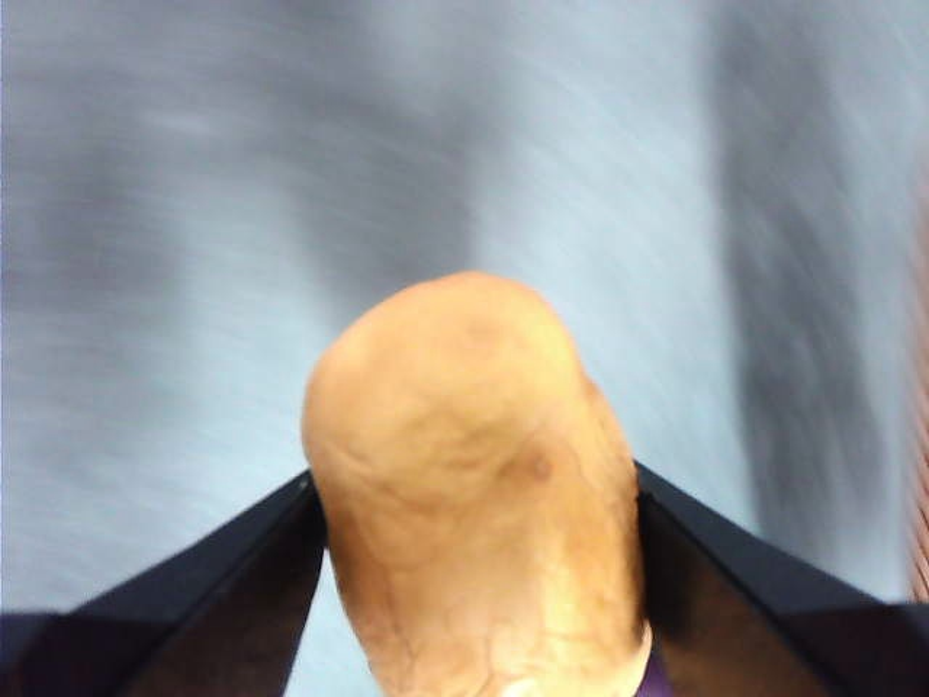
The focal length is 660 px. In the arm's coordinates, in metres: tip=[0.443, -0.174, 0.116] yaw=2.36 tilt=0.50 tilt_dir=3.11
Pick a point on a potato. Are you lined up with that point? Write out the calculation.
Potato: pixel (481, 494)
Where the gripper would land: (475, 482)
Offset right in the image ≈ -0.013 m
Offset up in the image ≈ 0.006 m
Image right, in the arm's axes = (cos(yaw), sin(yaw)) = (cos(2.36), sin(2.36)) = (-0.710, 0.704)
Image up, in the arm's axes = (-sin(yaw), cos(yaw)) = (-0.704, -0.710)
Move = offset right × image right + offset up × image up = -0.013 × (-0.710, 0.704) + 0.006 × (-0.704, -0.710) = (0.005, -0.013) m
Goal = tip + move = (0.443, -0.174) + (0.005, -0.013) = (0.448, -0.187) m
Length of the move = √(0.005² + (-0.013)²) = 0.014 m
Lined up (within 0.02 m)? 0.014 < 0.02, so yes
